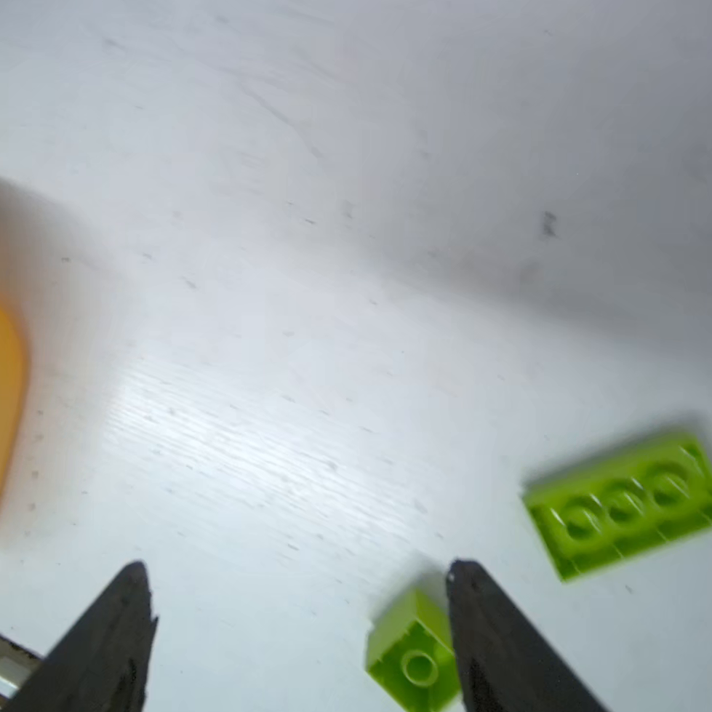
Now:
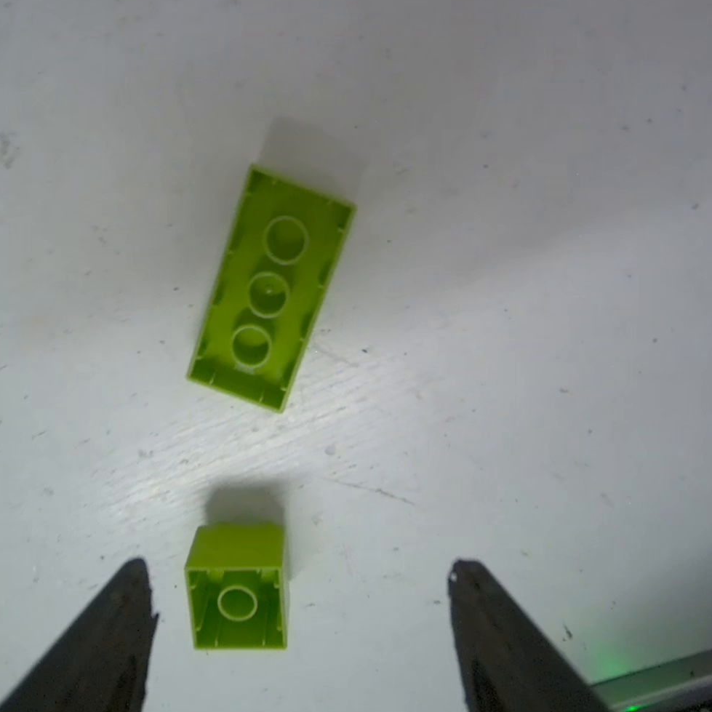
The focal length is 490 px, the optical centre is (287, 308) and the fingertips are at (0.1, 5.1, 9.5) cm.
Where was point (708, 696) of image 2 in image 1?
out of view
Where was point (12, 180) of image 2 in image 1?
[513, 288]
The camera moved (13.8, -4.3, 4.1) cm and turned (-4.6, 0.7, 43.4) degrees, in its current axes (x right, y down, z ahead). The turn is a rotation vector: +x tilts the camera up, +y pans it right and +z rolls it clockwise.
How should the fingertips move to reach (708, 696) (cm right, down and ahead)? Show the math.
In image 1: out of view, so can't triangulate
Depth ≈ 18.5 cm
Right of the camera ≈ 15.9 cm
Down from the camera ≈ 13.7 cm
From the fingertips = (right, down, depth) - fingertips = (15.9, 13.7, 18.5) - (0.1, 5.1, 9.5) = (15.8, 8.6, 9.0) cm
Between the fingers? no
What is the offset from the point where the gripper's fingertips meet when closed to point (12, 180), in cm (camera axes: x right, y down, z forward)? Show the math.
In image 1: (513, 288)
Lens distortion: small
Corrected for the turn = (513, 288) rotated by (4.6, -0.7, -43.4) degrees = (420, 102)
Shift in x = 420 - 12 = 408 px
Pixels from centre = 420 - 287 = 133 px
Depth = (focal length * move right - pixels from centre * move ahead) / shift = (490 * 13.8 - 133 * 4.1) / 408 = (6762 - 545.3) / 408 = 6216.7 / 408 = 15.2 cm
Right of the camera ≈ -8.6 cm
Down from the camera ≈ -3.7 cm
From the fingertips = (right, down, depth) - fingertips = (-8.6, -3.7, 15.2) - (0.1, 5.1, 9.5) = (-8.7, -8.8, 5.7) cm
Between the fingers? no
